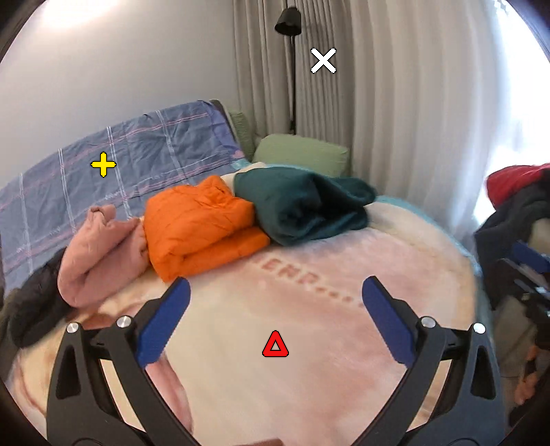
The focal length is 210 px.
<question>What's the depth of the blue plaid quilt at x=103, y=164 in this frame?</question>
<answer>28.7 in.</answer>
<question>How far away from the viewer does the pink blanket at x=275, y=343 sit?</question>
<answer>9.3 in.</answer>
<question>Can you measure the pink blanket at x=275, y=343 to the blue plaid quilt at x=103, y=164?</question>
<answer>41.2 in.</answer>
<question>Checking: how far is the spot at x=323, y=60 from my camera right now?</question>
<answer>32.8 in.</answer>
